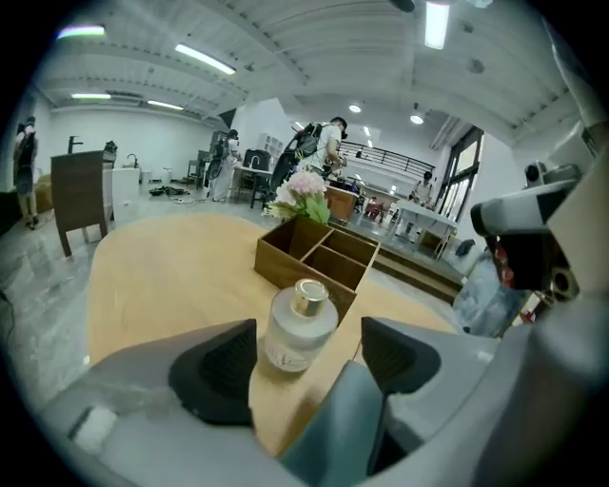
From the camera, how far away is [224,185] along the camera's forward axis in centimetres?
265.2

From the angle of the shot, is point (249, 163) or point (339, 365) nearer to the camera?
point (339, 365)

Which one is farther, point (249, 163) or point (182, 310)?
point (249, 163)

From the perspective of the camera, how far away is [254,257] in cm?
32.7

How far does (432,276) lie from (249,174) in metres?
3.812

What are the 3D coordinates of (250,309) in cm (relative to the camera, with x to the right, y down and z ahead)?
(-8.6, 9.6, 19.8)

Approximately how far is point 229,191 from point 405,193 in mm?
6724

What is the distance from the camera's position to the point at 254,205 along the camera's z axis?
2923 mm

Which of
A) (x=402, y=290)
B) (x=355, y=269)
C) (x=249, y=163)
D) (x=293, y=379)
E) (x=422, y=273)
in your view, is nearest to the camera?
(x=293, y=379)

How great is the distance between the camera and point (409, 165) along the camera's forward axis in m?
5.005

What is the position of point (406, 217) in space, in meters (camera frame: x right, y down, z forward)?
(1.926, -0.558, 2.451)

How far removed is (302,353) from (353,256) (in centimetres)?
19.6

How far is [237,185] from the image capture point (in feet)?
9.771

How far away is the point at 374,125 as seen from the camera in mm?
4802

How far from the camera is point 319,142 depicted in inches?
49.39

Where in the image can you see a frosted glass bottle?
(299,327)

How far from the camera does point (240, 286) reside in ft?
0.767

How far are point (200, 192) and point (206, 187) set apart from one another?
18.8 centimetres
